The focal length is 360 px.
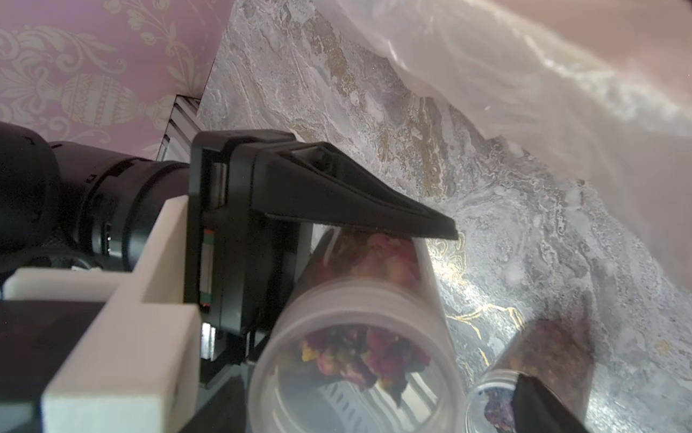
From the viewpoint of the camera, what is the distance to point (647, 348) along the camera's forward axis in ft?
0.846

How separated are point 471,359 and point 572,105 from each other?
0.328 metres

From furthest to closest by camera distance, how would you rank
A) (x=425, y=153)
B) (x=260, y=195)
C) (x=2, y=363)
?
(x=425, y=153) > (x=260, y=195) > (x=2, y=363)

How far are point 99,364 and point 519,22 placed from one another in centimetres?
10.1

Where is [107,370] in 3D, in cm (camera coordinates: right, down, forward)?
(-4.6, 2.7, 7.6)

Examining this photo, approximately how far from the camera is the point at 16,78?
501 mm

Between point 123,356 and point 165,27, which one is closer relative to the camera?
point 123,356

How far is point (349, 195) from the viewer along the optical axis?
0.136 m

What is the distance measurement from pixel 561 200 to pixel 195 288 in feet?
0.915

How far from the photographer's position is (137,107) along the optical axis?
2.034 ft

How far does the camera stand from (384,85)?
15.22 inches

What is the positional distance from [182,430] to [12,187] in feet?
0.408

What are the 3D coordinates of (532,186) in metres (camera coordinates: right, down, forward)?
(0.163, -0.024, 0.300)

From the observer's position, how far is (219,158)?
0.139 metres

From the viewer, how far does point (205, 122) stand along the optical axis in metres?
0.596

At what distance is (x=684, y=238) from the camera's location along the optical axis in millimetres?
66

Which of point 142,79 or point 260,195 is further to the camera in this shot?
point 142,79

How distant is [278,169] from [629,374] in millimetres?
305

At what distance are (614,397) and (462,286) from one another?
13.9 centimetres

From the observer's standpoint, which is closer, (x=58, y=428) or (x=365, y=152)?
(x=58, y=428)

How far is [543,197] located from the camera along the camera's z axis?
29.5 cm

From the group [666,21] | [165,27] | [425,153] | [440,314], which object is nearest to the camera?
[666,21]

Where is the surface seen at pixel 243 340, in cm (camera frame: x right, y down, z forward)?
(-4.4, 5.0, 16.7)
